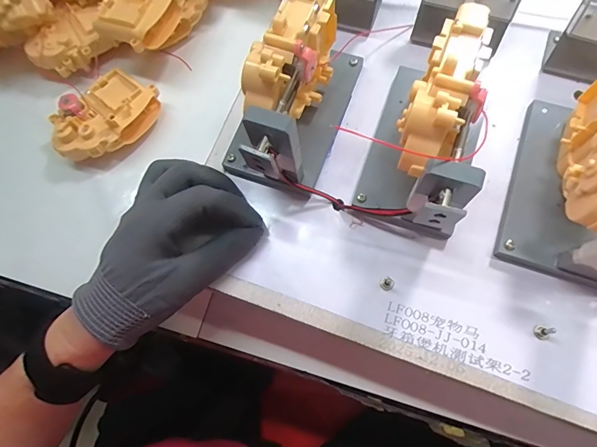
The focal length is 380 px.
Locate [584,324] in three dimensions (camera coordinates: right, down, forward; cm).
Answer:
(17.7, 6.3, 23.7)

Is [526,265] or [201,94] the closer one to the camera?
[526,265]

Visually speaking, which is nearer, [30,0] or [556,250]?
[556,250]

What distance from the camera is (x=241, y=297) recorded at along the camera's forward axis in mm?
260

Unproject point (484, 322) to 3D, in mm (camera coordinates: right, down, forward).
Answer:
(118, 63, 243)

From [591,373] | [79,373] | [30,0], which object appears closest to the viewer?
[591,373]

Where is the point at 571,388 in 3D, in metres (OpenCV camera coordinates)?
(0.162, 0.098, 0.227)

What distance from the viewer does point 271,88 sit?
222mm

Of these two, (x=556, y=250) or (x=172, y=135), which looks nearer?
(x=556, y=250)

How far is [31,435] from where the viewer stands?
272 mm

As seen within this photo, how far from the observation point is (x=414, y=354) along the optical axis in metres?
0.240

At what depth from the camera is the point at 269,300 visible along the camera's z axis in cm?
25.7

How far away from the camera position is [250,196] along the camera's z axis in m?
0.281

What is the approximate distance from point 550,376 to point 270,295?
0.178 metres

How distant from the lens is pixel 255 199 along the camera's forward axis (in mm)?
281

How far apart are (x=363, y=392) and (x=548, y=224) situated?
18.4cm

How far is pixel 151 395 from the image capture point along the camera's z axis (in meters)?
0.503

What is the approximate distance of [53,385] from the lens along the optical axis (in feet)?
0.841

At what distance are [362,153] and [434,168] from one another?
100 mm

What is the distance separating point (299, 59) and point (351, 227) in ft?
0.375

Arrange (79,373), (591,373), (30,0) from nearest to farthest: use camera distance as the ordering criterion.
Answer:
(591,373) < (79,373) < (30,0)

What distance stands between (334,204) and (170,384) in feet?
1.255
